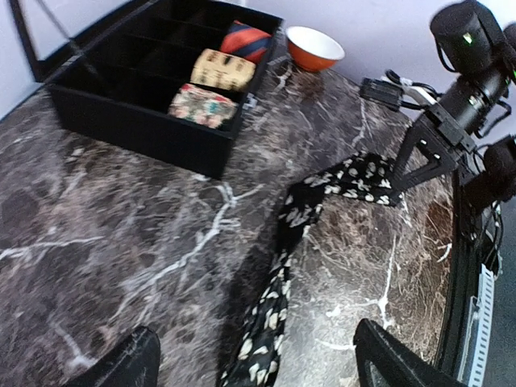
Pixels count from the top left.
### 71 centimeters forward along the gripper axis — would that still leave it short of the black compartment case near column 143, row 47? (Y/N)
N

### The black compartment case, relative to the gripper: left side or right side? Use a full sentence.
Horizontally, the black compartment case is offset from the gripper to the left.

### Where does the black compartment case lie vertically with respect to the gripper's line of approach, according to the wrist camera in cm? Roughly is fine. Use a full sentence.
In the eye-in-hand camera, the up/down gap between the gripper's aim and the black compartment case is 15 centimeters up.

